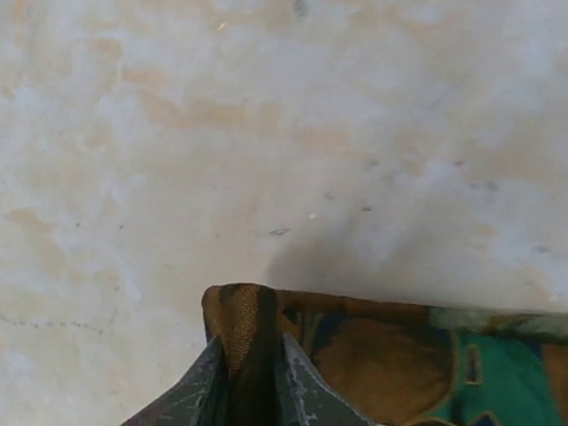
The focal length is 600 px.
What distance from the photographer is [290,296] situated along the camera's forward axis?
189mm

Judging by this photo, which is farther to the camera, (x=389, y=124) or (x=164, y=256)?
(x=164, y=256)

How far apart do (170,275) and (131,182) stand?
0.04 m

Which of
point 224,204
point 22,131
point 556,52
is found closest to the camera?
point 556,52

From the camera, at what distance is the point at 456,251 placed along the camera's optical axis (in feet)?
0.57

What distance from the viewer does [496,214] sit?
17.1 centimetres

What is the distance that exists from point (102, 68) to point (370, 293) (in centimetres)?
11.9

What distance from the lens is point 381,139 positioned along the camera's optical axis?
0.18 metres

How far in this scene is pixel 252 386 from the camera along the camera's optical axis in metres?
0.13

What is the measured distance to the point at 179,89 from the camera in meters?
0.20

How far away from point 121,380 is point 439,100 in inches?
5.65

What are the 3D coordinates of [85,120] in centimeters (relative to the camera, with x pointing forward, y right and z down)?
(21.2, -7.0, -3.2)

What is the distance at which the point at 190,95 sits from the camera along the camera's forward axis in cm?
19.9

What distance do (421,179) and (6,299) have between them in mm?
162

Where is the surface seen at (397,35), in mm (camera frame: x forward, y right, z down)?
(177, 32, -51)

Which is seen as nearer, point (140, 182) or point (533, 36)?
point (533, 36)

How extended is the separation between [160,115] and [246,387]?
10.9cm

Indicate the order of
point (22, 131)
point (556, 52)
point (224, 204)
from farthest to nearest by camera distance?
1. point (22, 131)
2. point (224, 204)
3. point (556, 52)

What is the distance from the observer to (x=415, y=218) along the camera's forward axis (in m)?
0.18

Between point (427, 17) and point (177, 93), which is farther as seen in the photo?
point (177, 93)

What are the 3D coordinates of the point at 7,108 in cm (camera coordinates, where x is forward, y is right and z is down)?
(22.2, -10.2, -3.8)

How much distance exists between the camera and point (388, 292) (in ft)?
0.59
